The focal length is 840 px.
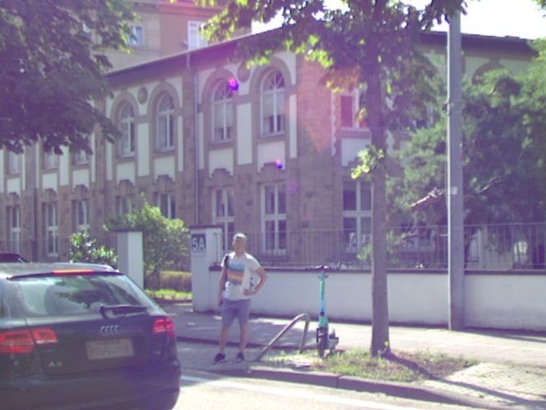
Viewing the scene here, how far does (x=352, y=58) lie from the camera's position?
1037cm

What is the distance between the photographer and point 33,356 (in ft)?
18.2

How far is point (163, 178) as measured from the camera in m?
30.1

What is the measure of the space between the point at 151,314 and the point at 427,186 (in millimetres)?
12897

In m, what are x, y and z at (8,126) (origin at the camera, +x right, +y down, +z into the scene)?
(-6.22, -1.78, 20.31)

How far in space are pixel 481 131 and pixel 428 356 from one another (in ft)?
33.6

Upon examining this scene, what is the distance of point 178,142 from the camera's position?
29.7 metres

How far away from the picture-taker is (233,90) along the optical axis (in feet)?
91.1

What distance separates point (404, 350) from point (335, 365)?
84.4 inches

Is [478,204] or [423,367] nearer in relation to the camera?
[423,367]

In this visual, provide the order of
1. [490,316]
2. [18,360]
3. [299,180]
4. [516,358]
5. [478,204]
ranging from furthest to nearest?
[299,180] > [478,204] > [490,316] > [516,358] > [18,360]

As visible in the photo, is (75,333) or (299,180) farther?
(299,180)

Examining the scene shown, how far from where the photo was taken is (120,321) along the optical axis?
5.95 meters

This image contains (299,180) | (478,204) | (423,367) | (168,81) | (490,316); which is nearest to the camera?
(423,367)

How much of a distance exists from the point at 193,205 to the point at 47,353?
2341cm

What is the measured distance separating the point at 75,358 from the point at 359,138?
20.5 metres

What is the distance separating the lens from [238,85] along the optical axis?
2753cm

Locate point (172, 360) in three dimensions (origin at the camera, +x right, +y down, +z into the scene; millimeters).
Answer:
(-727, 1104, 6107)

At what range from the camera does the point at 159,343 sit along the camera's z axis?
6008 mm

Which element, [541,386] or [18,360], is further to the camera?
[541,386]

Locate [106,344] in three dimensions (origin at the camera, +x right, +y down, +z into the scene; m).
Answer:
(-1.13, 0.92, 5.75)

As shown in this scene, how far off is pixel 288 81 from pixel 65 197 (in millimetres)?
13231

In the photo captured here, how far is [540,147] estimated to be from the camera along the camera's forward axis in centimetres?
1920
